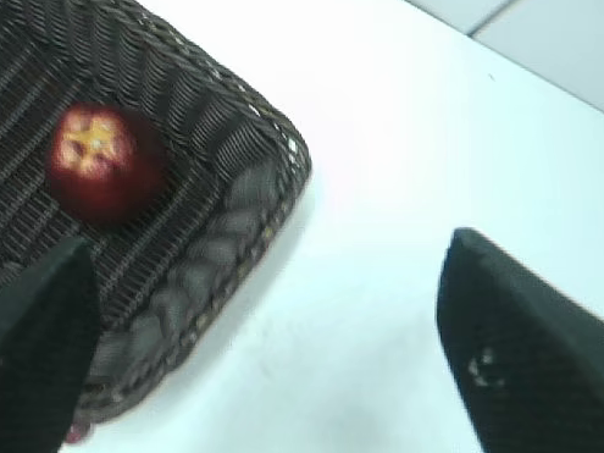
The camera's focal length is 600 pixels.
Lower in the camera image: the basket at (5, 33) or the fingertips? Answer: The fingertips.
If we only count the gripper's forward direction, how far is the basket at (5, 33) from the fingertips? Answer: About 29.8cm.
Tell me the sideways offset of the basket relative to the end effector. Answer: 16.9cm to the left.
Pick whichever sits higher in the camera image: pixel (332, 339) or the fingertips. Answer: The fingertips.
